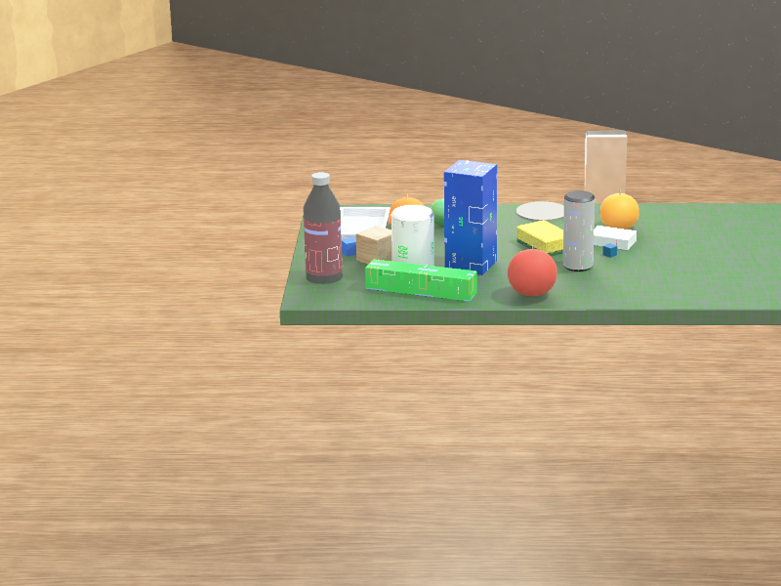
[request] What's the depth to the box near <471, 216>? (in meters)
[reply] Approx. 3.20 m.
[request] Find out if the can near <413, 234> is farther than 5.7 m from the camera
[reply] No.
[request] How far are the box near <471, 216> and the coaster near <541, 211> from each other? (in meters)
[reply] Approx. 0.35 m.
[request] Distance of point <538, 281> from the lens? (in meters)
[reply] Approx. 3.10 m.
[request] Compare the depth of point <632, 523> and point <770, 287>; which is closer to the camera?
[reply] Point <770, 287>.
[request] If I'm looking through this camera, how far away is the coaster near <541, 211>? (in meters)
[reply] Approx. 3.51 m.
